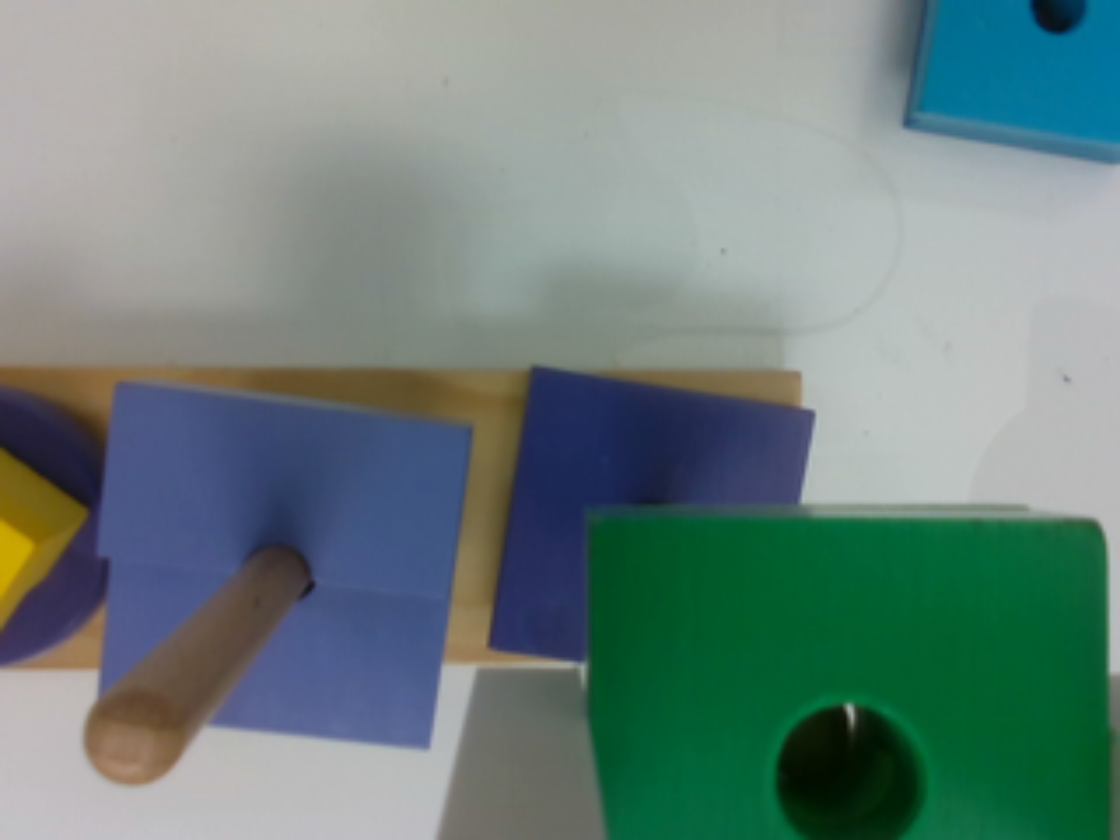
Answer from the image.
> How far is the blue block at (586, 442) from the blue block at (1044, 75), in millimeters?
Approximately 163 millimeters
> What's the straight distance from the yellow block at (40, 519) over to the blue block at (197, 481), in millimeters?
Approximately 55 millimeters
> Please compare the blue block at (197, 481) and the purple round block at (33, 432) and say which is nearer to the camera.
The blue block
